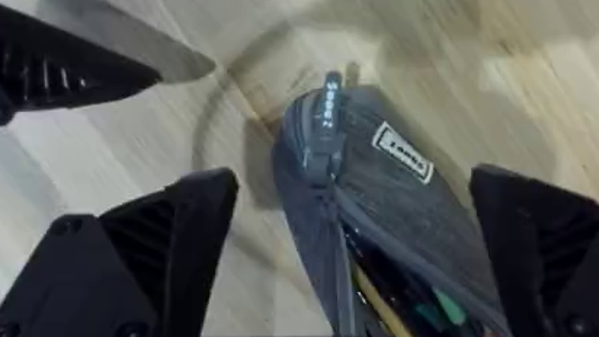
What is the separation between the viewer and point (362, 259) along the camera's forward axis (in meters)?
0.294

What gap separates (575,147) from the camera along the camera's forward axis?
305 mm

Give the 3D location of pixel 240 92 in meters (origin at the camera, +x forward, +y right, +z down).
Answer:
(0.326, -0.035, -0.046)

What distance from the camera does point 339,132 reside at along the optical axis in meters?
0.251

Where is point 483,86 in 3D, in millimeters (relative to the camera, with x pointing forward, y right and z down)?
(304, 109, -49)

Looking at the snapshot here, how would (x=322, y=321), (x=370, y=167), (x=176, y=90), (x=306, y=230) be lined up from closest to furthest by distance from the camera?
(x=370, y=167), (x=306, y=230), (x=176, y=90), (x=322, y=321)

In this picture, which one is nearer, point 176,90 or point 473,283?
point 473,283

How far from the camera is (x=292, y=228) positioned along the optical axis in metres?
0.308

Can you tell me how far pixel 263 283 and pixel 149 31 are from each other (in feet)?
0.570

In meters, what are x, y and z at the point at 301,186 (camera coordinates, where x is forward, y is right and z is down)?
(0.279, 0.001, 0.009)

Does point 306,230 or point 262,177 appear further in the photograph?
point 262,177

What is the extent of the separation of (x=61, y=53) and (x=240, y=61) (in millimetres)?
110

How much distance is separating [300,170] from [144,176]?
0.121 m

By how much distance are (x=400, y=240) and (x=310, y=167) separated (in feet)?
0.170

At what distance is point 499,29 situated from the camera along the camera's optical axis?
0.969ft

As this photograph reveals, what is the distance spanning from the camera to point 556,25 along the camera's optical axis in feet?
0.953

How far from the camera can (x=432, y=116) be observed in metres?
0.313

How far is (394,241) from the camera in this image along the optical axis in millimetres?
236

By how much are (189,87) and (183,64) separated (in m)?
0.014

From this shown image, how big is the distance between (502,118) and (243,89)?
0.156m

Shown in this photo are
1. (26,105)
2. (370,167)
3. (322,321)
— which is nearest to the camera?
(26,105)

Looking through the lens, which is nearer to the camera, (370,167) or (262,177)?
(370,167)

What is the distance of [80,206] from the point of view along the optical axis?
358mm
